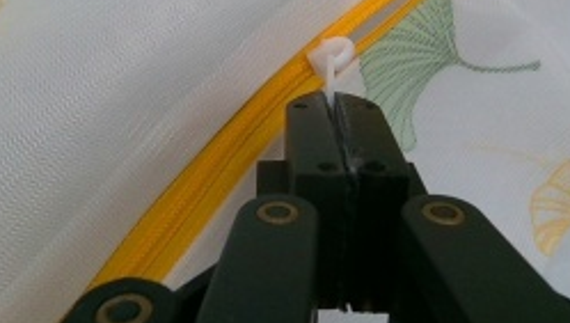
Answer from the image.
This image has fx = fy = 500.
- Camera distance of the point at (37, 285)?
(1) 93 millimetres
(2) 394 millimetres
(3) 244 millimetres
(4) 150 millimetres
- 1
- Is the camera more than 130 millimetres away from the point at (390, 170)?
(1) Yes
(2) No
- 2
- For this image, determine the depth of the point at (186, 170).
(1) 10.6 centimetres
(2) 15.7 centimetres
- 1
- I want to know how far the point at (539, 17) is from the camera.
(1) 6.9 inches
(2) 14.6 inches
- 1
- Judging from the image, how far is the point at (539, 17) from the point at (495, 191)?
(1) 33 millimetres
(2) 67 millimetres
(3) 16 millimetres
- 2
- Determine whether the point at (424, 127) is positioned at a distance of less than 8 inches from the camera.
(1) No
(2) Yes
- 2
